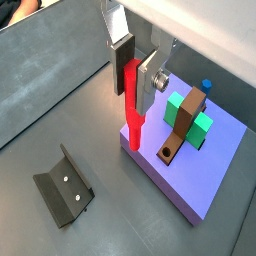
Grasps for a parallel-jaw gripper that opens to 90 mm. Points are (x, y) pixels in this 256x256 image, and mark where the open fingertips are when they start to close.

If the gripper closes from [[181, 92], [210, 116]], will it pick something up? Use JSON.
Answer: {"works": true}

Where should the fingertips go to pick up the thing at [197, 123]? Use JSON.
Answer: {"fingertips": [[176, 108], [210, 136]]}

